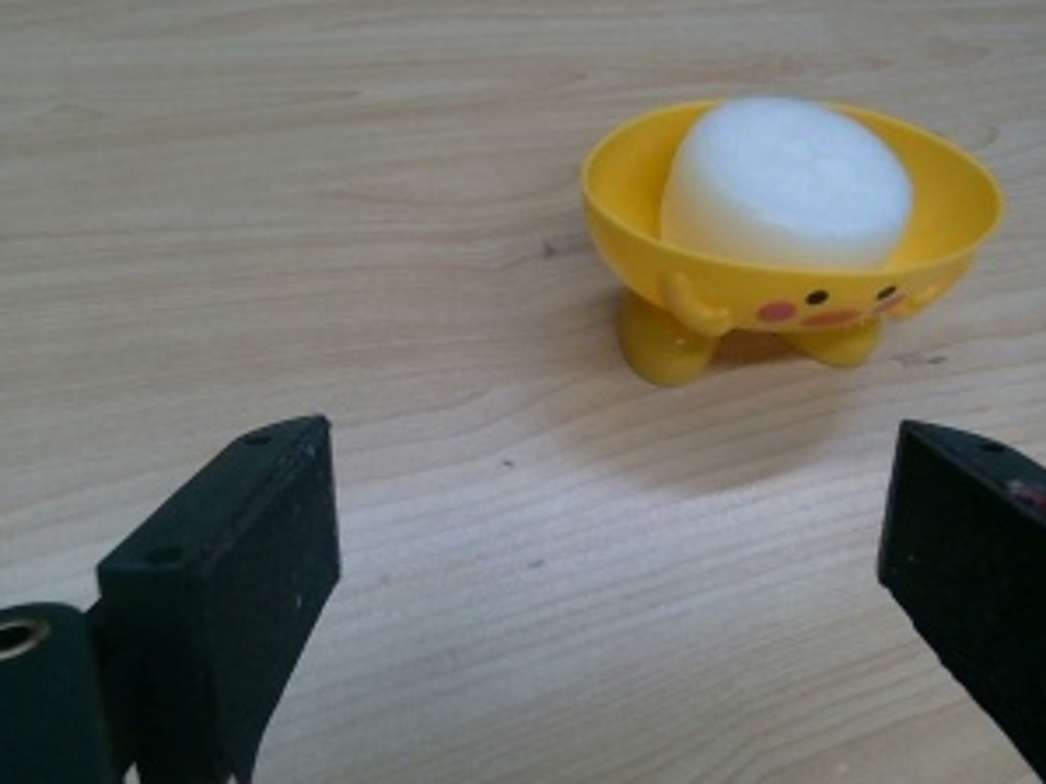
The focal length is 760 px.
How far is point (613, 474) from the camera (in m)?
0.215
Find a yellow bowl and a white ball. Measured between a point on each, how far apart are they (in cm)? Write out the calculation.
Yellow bowl: pixel (701, 295), depth ≈ 19.7 cm
White ball: pixel (788, 183), depth ≈ 19.6 cm
Difference in the image plane ≈ 3.6 cm
Depth difference = 19.7 - 19.6 = 0.1 cm
Total distance = √(difference in the image plane² + depth difference²) = √(3.6² + 0.1²) = 3.6 cm
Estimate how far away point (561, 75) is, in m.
0.326
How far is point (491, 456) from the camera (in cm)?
21.2
